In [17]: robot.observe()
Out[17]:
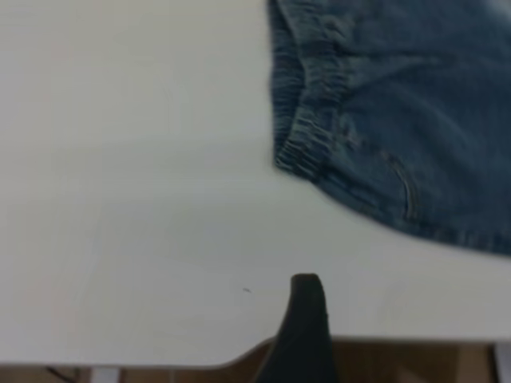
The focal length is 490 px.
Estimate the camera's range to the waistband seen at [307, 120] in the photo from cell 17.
17.7 inches
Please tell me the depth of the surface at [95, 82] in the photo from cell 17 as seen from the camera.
19.0 inches
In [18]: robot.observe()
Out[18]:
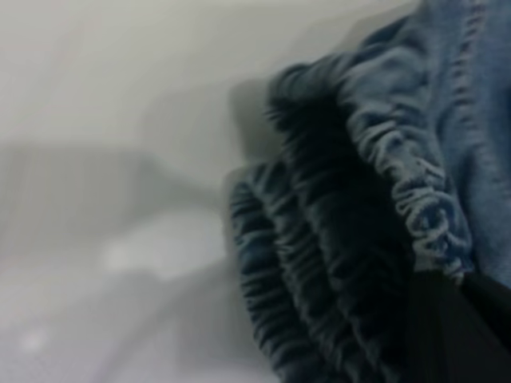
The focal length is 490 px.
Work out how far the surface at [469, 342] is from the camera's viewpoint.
3.6 inches
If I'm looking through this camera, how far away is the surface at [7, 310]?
6.4 inches
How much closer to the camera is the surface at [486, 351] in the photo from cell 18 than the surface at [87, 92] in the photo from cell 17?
15.3 inches
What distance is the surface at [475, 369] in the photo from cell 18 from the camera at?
3.3 inches
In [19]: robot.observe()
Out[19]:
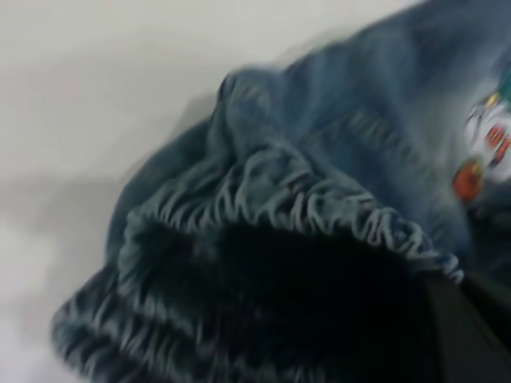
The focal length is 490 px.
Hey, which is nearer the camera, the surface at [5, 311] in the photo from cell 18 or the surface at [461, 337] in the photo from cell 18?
the surface at [461, 337] in the photo from cell 18
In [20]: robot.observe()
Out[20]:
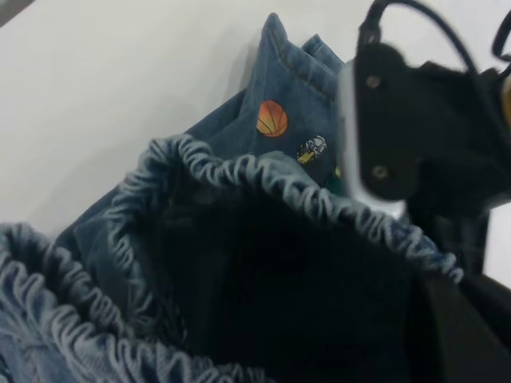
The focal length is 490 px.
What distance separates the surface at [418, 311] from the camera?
4.2 inches
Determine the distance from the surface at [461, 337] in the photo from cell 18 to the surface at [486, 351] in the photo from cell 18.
0.2 inches
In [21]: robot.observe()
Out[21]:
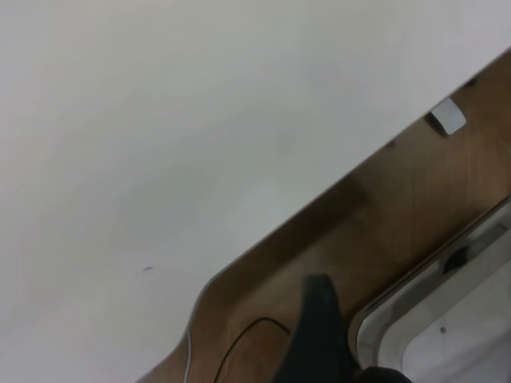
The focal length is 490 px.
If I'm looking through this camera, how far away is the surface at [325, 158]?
14.3 inches
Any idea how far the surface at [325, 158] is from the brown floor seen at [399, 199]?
13.5 inches
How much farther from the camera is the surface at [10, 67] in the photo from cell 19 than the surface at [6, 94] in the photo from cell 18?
4.2 inches
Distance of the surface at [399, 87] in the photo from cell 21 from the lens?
14.8 inches
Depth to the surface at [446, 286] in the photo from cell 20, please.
4.4 inches
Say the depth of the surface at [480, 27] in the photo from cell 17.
19.6 inches
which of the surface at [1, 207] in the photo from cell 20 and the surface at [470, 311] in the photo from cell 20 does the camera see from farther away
the surface at [1, 207] in the photo from cell 20
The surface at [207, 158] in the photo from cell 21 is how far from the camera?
14.3 inches
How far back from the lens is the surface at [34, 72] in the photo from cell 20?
13.0 inches
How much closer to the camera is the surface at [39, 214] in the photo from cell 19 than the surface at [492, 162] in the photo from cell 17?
7.4 inches
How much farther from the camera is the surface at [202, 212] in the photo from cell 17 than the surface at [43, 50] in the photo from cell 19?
5.7 inches
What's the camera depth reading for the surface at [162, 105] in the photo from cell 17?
18.8 inches
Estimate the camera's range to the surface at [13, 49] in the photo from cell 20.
13.1 inches
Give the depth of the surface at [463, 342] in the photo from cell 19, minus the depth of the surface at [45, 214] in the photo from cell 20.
-8.5 inches
